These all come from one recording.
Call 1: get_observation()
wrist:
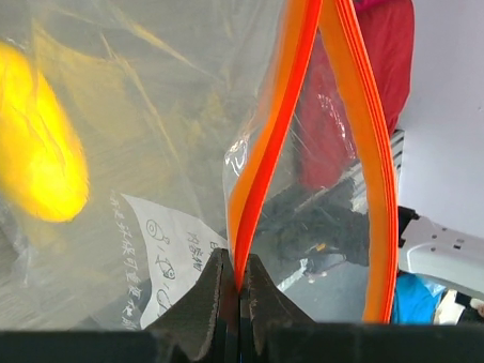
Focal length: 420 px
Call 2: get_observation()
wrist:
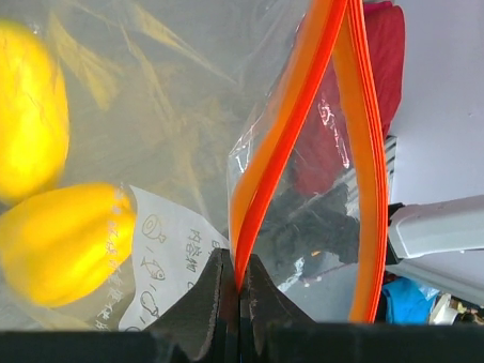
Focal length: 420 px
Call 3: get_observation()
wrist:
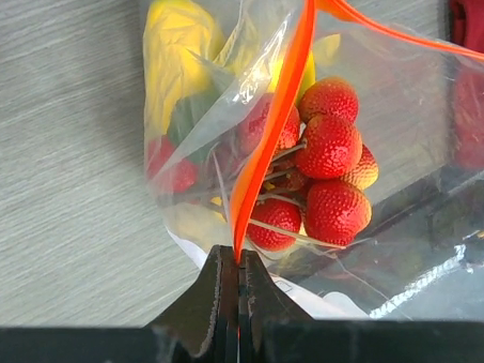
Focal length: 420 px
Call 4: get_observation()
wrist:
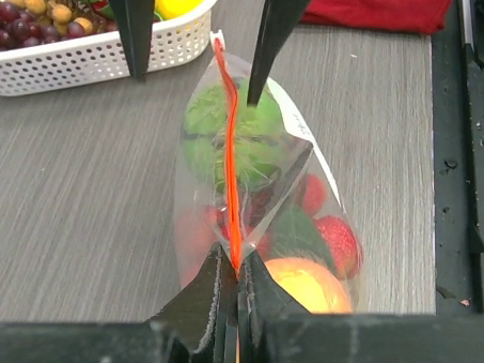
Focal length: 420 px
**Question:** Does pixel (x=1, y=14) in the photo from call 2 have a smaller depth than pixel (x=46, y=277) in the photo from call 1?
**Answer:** Yes

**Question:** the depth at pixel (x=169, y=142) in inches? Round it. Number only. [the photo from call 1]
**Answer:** 15

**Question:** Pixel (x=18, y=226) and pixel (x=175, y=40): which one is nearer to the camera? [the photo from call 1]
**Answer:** pixel (x=18, y=226)

